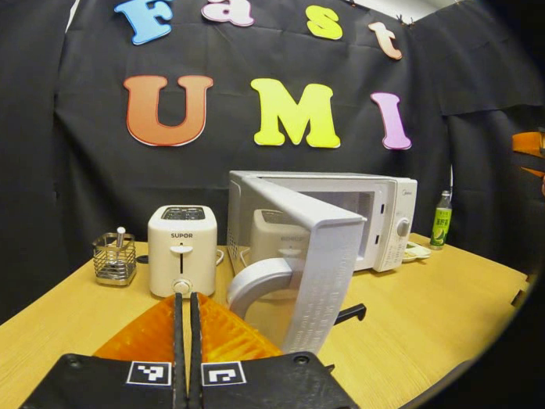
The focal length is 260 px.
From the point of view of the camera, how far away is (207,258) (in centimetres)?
39.2

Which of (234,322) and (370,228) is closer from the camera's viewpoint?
(234,322)

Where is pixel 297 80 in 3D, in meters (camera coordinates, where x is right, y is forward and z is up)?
(0.131, 0.860, 0.530)

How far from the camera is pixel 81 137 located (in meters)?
0.59

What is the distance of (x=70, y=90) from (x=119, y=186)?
0.43m

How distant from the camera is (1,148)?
0.34 meters

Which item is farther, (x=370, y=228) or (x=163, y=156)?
(x=163, y=156)

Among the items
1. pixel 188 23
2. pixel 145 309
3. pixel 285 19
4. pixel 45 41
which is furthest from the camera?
pixel 285 19

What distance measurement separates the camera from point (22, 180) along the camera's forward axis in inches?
16.68

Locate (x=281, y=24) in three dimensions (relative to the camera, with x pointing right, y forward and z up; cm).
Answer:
(11.6, 81.6, 84.9)

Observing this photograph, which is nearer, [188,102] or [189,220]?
[189,220]

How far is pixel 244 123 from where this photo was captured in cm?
81.3

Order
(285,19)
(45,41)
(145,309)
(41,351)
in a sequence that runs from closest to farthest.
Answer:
1. (41,351)
2. (145,309)
3. (45,41)
4. (285,19)

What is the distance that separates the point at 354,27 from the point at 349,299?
1.27 meters

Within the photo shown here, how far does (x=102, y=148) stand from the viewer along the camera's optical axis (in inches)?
24.59

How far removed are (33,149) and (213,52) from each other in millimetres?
743

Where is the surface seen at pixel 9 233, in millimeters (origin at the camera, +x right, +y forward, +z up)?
(-680, 385, -111)

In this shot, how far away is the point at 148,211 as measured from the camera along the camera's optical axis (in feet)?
2.34

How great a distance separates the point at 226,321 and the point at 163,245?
0.29 m

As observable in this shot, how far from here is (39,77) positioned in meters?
0.41

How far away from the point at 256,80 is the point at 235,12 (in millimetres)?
398

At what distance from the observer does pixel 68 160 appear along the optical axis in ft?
1.92

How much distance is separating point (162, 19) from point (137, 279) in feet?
3.40
